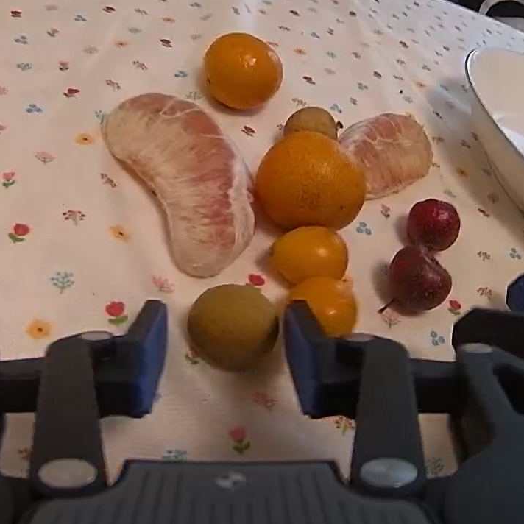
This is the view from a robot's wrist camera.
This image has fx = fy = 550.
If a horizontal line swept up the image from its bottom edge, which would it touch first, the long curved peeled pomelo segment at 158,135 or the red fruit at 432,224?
the red fruit

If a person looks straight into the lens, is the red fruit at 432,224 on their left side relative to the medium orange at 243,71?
yes

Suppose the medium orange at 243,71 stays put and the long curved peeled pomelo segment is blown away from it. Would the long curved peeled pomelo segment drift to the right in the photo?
no

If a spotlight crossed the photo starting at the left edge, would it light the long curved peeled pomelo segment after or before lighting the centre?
before

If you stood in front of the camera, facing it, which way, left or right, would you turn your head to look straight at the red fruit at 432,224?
left

